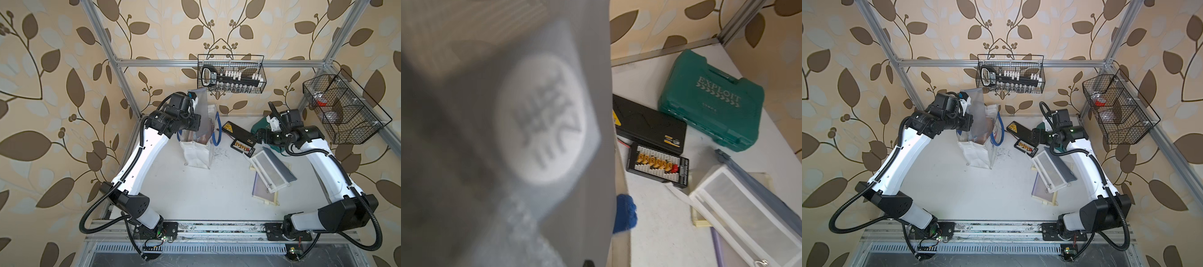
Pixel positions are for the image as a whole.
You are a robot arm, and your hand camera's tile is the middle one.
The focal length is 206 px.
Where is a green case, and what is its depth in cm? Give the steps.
Location: (709, 99)
Edge pixels: (667, 78), (759, 125)
Size in the image = √((759 − 667)² + (125 − 78)²) = 103 px
True size ≈ 24.1 cm
Distance = focal length × true size ÷ size in the image = 206 × 24.1 ÷ 103 = 48.2 cm
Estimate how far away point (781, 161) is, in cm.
53.4
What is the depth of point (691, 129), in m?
0.533
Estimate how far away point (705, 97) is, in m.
0.505
